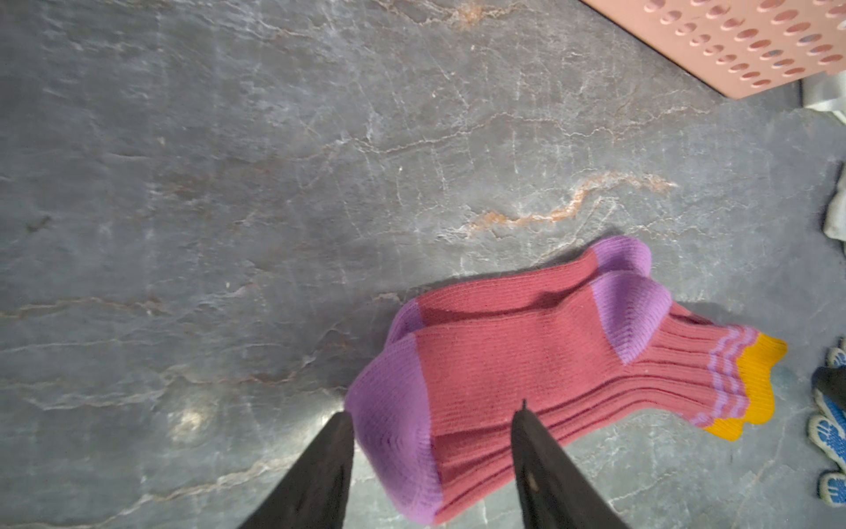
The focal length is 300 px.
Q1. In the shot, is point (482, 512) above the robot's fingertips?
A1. no

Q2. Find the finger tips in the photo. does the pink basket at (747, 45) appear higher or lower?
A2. higher

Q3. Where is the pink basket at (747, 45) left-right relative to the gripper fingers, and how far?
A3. right: 19.9 cm

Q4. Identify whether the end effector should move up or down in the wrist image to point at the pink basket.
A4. up

